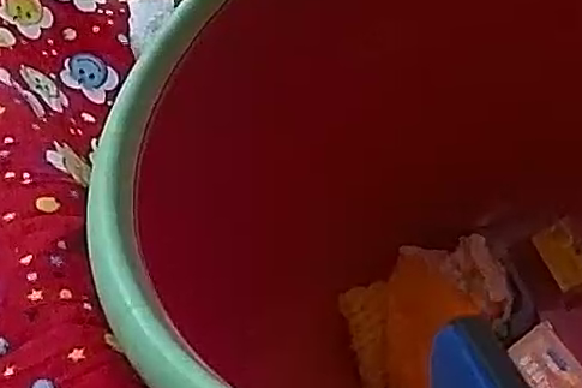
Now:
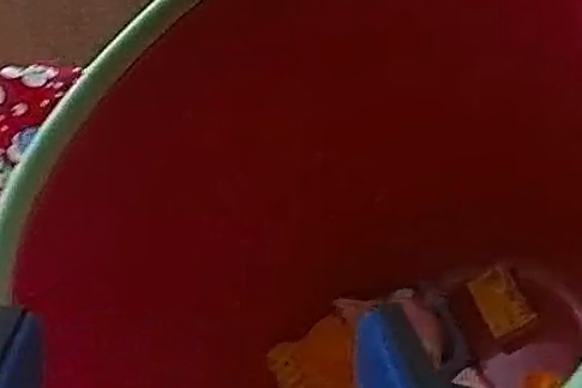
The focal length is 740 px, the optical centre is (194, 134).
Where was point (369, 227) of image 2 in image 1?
[447, 172]
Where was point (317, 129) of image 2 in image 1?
[419, 64]
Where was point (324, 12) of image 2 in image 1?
out of view
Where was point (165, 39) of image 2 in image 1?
out of view
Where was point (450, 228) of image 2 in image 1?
[523, 179]
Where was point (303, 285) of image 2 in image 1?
[377, 228]
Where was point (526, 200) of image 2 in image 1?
out of view
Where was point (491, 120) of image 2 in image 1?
out of view
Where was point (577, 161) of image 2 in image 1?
out of view
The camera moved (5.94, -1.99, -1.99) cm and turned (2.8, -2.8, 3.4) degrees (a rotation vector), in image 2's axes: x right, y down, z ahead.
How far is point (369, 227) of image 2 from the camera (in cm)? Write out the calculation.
In image 1: (447, 172)
Lens distortion: too large to triangulate
Depth by eye ≈ 38.5 cm
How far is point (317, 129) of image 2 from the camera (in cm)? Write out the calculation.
In image 1: (419, 64)
Lens distortion: too large to triangulate
Depth by eye ≈ 34.0 cm
